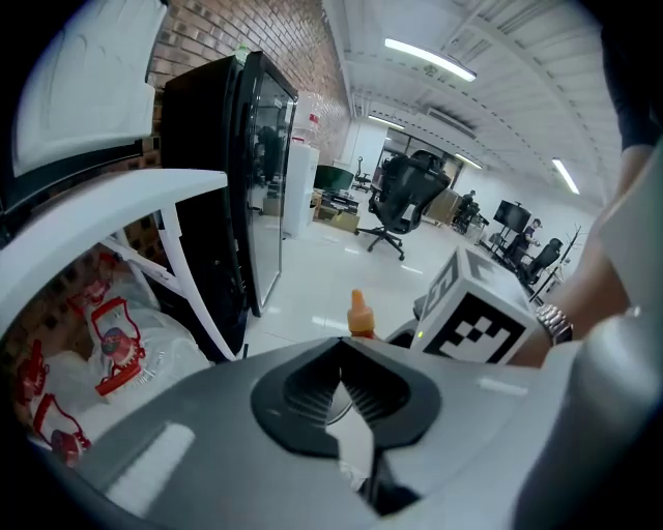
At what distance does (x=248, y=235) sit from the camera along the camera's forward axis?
0.48 metres

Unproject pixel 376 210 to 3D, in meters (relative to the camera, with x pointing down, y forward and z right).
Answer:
(-0.533, 1.553, 0.426)

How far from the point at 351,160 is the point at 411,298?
15.719ft

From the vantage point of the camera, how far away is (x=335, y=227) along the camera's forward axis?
1933 mm

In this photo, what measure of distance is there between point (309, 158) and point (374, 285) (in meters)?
1.15

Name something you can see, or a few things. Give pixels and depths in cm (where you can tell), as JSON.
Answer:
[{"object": "office chair", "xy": [406, 196], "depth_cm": 126.4}, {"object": "clear plastic bag", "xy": [114, 347]}, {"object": "black glass-door fridge", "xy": [271, 186]}]

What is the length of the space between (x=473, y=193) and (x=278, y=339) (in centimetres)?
580.9

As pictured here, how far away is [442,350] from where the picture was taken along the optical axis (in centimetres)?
8.4

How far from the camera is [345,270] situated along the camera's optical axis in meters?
1.28

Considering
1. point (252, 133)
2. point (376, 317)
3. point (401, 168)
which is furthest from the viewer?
point (401, 168)

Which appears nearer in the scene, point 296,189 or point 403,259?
point 296,189

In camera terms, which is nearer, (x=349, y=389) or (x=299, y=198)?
(x=349, y=389)

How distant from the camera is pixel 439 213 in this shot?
3580 millimetres

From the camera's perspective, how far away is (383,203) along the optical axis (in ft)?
4.81

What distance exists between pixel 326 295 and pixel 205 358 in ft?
2.49

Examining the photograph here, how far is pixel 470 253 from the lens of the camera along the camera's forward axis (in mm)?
105

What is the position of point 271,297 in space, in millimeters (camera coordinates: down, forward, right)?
(214, 881, -378)

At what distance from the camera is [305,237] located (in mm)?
1552
